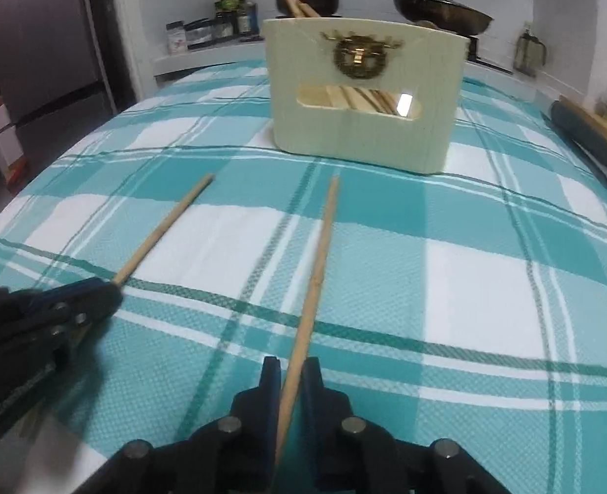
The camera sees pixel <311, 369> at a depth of 11 centimeters.
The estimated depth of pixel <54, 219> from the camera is 22 centimeters.
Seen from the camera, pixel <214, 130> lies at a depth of 32 centimeters.
